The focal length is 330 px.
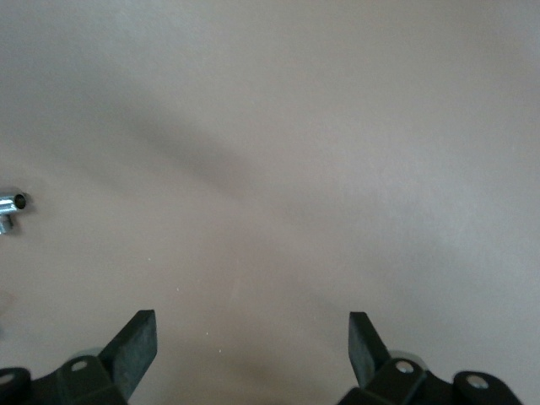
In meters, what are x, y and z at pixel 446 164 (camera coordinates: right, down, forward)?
(0.164, -0.039, 0.306)

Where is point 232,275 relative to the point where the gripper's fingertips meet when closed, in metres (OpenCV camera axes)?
(-0.030, 0.008, 0.168)

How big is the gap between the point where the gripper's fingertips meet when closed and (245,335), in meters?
0.202

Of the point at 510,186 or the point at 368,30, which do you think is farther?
the point at 510,186

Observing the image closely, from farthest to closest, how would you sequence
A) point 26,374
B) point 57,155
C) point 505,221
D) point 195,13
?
point 505,221 → point 57,155 → point 195,13 → point 26,374

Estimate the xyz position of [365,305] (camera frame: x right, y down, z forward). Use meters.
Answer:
(0.098, 0.105, 0.344)

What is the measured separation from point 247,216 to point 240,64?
0.137 m

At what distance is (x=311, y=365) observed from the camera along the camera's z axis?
36.2cm

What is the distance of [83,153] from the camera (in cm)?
29.8

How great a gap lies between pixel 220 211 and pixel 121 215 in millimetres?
96

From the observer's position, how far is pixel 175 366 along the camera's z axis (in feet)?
1.177

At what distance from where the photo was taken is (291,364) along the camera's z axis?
0.361 metres

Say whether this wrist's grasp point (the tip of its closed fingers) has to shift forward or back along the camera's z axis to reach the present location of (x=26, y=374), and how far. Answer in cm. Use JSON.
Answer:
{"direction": "back", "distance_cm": 6.5}

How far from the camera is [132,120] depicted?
291 mm

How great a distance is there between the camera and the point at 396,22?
0.274 metres

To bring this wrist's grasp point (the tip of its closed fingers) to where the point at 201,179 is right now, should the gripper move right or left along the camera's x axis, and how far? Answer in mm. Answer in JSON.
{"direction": "left", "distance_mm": 56}

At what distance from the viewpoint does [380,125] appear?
0.972 ft

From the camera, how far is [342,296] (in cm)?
34.0

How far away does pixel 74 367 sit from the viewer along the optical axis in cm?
10.2

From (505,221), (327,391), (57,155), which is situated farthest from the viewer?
(327,391)

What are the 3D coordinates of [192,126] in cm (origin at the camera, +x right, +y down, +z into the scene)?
(-7.2, -7.2, 29.4)

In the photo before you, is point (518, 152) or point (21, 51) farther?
point (518, 152)

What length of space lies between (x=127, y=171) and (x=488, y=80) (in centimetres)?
33.6

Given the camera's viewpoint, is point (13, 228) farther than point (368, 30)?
Yes

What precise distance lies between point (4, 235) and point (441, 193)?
16.77 inches

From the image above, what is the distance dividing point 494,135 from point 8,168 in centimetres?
45.0

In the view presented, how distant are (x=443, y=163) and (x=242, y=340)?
0.271 meters
